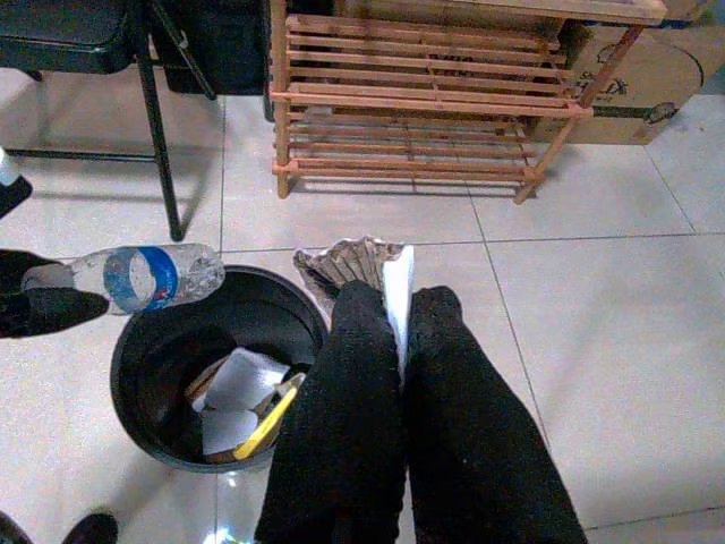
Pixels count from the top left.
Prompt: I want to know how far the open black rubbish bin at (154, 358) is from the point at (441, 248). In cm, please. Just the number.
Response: 57.5

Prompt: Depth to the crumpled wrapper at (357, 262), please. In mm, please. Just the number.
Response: 106

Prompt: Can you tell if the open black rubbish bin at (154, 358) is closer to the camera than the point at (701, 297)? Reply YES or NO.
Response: YES

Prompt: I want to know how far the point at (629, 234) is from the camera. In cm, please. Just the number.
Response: 101.0

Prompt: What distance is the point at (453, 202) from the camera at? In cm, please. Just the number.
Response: 100.6

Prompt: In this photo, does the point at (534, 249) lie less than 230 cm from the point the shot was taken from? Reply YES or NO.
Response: YES

